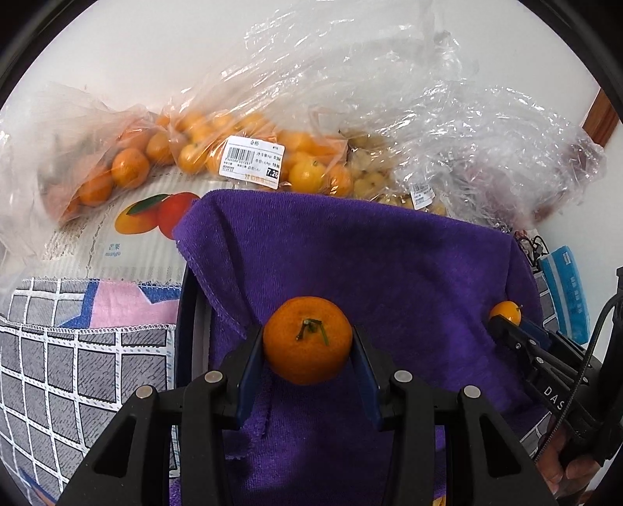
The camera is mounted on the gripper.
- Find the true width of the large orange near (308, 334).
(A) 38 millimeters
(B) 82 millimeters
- A
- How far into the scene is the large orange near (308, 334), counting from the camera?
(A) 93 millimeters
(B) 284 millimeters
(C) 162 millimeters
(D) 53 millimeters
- A
